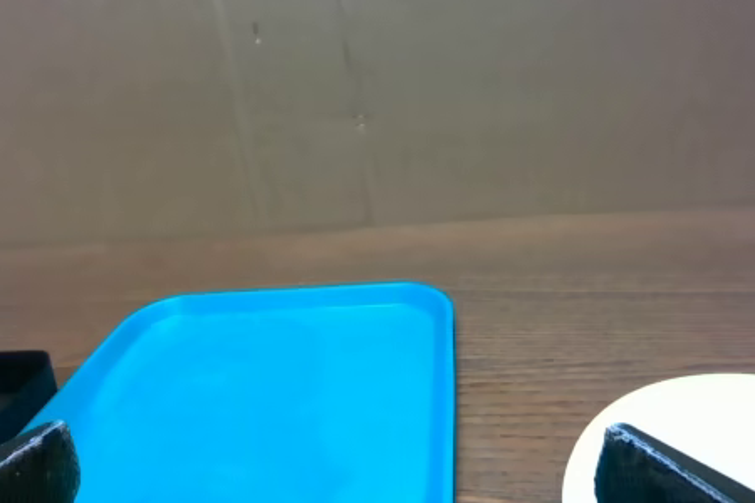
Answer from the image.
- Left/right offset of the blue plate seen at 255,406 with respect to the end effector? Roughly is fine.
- left by 57 mm
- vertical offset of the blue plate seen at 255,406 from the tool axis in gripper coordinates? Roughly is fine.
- down by 187 mm
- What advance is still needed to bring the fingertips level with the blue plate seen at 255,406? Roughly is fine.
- about 232 mm
